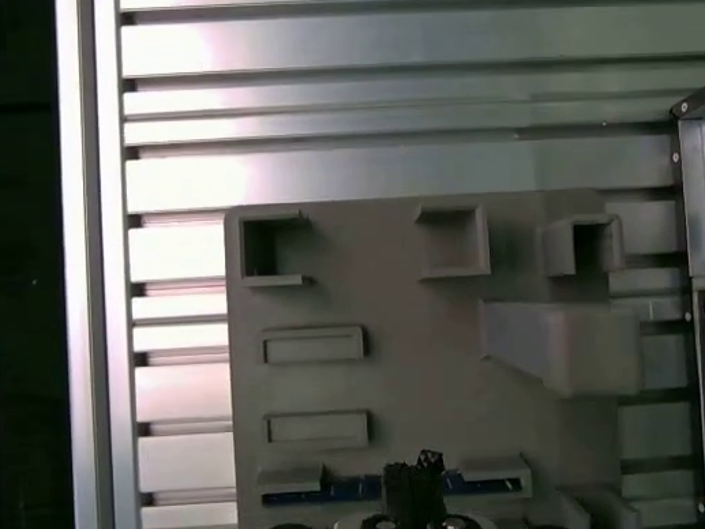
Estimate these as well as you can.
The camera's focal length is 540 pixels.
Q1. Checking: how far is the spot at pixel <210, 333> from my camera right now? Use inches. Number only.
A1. 12.2

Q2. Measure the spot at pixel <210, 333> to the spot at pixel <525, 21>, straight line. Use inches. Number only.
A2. 10.2

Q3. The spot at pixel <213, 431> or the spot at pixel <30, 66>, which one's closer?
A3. spot at pixel <213, 431>

